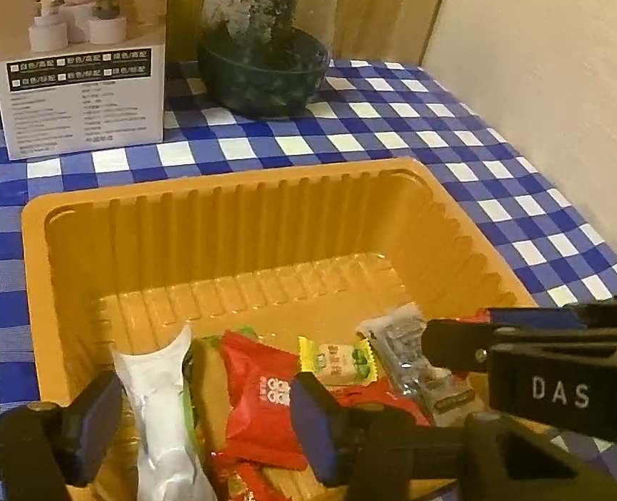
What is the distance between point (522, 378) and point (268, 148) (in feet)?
1.179

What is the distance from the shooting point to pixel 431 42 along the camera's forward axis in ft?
2.236

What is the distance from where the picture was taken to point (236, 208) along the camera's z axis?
1.070 feet

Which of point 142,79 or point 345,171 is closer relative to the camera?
point 345,171

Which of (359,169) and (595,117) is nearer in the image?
(359,169)

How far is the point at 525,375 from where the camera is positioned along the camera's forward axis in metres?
0.143

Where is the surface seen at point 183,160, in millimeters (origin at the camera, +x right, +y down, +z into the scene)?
(-102, -75, 426)

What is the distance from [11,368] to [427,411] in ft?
0.768

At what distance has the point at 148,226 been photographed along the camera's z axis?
30.2cm

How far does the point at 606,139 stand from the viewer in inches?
19.01

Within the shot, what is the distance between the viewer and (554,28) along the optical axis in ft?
1.666

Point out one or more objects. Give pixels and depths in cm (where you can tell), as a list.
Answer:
- orange plastic tray (222, 208): 32.1 cm
- white packet (165, 423): 23.8 cm
- red snack packet (264, 401): 25.8 cm
- white product box (78, 36): 33.5 cm
- yellow candy (332, 365): 30.2 cm
- green glass jar (268, 29)

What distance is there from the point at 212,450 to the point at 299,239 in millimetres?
157

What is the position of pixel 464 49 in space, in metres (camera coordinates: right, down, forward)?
(0.208, -0.254, 0.634)

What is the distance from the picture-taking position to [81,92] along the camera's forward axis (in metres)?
0.369

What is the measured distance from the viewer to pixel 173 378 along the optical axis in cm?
25.7

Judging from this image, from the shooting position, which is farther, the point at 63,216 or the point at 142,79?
the point at 142,79
